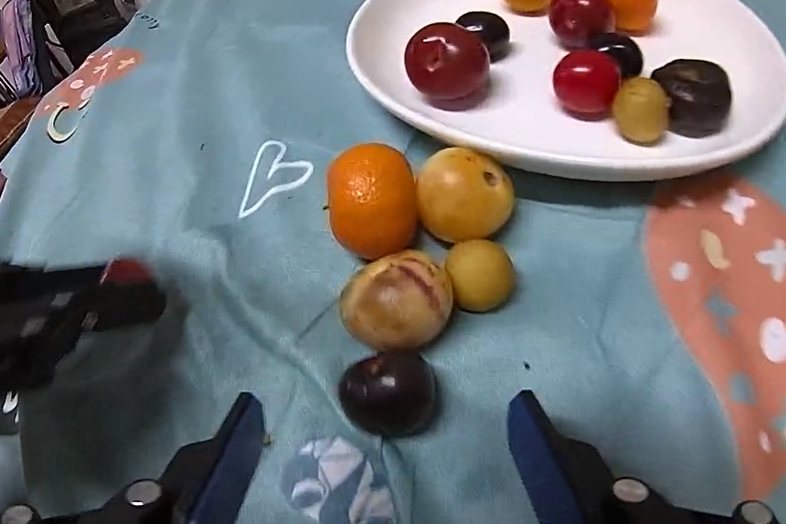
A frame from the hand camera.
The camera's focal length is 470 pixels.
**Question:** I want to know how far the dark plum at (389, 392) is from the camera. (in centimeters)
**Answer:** about 14.2 cm

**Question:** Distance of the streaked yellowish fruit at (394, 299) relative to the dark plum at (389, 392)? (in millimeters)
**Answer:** about 29 mm

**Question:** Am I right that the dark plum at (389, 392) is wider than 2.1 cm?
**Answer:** yep

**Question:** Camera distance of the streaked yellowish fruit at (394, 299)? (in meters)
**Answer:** about 0.148 m

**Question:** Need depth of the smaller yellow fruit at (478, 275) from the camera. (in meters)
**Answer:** about 0.160 m

